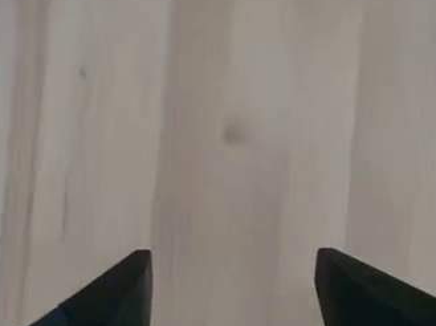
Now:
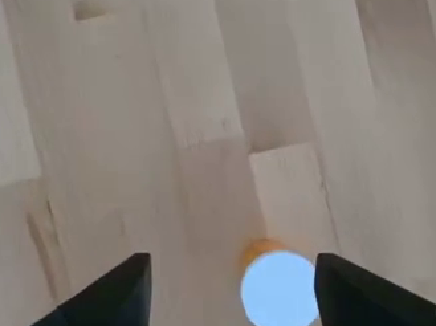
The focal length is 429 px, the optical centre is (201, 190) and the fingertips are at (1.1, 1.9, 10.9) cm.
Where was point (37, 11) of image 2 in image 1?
[190, 121]
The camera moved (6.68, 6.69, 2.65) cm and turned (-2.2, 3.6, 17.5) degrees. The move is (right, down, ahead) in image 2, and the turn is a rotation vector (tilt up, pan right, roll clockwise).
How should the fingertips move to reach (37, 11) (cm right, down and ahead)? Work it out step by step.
Same point in image 1: (190, 121)
Lens distortion: small
With the camera's turn undone = (190, 121) rotated by (2.2, -3.6, -17.5) degrees = (140, 115)
Parallax in y = 115 − 11 = 104 px
Pixels from centre = 115 − 190 = -75 px
Depth = (focal length × move down − pixels from centre × move ahead) / parallax = (429 × 6.69 − (-75) × 2.65) / 104 = (2870.01 − (-198.75)) / 104 = 3068.76 / 104 = 29.5 cm
Right of the camera ≈ -11.4 cm
Down from the camera ≈ -12.5 cm
Offset = (right, down, depth) − fingertips = (-11.4, -12.5, 29.5) − (1.1, 1.9, 10.9) = (-12.5, -14.4, 18.6) cm
Between the fingers? no
